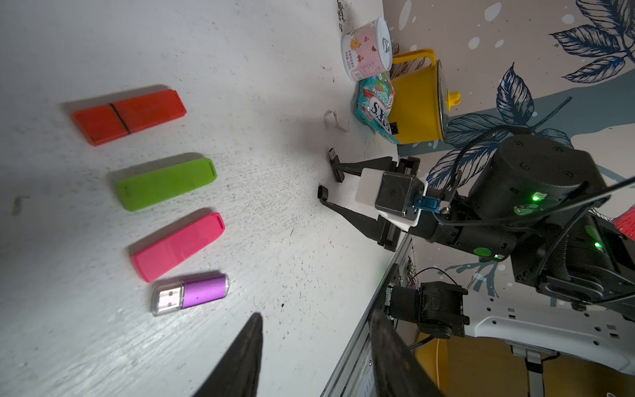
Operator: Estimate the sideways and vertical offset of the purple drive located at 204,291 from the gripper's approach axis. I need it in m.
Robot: left by 0.079, then down by 0.040
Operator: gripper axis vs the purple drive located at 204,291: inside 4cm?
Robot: no
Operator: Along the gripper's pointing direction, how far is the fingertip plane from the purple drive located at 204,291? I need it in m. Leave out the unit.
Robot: 0.049
